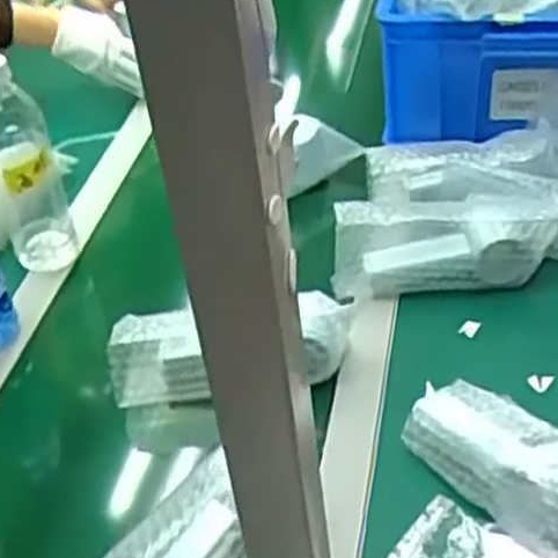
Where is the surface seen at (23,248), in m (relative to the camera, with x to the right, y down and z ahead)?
(-0.262, -0.031, 0.949)

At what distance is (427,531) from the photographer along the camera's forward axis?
0.610 metres

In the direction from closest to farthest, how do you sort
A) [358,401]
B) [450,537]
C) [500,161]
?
1. [450,537]
2. [358,401]
3. [500,161]

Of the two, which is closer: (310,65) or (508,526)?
(508,526)

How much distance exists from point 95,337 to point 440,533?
1.778 feet

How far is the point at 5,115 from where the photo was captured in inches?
35.05

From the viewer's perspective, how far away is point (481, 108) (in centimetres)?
102.0

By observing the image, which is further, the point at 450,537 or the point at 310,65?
the point at 310,65

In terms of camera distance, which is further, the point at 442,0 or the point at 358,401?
the point at 442,0

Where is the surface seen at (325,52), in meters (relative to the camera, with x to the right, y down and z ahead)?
(0.095, -0.453, 1.857)

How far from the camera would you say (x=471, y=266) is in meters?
0.842

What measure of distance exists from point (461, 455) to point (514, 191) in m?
0.299

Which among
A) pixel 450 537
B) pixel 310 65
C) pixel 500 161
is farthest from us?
pixel 310 65

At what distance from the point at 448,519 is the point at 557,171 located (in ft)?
1.453

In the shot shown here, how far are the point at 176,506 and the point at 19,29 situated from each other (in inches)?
31.07

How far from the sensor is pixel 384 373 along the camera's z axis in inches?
31.60

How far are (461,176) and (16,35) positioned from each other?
2.074 ft

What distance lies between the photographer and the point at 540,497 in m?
0.589

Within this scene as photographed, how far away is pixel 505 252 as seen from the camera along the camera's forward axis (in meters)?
0.834

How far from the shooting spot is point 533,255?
2.732 feet

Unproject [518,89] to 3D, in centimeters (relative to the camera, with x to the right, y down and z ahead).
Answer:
(25.9, -20.4, 99.3)

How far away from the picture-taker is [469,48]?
96.1cm

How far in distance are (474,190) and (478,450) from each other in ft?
0.997
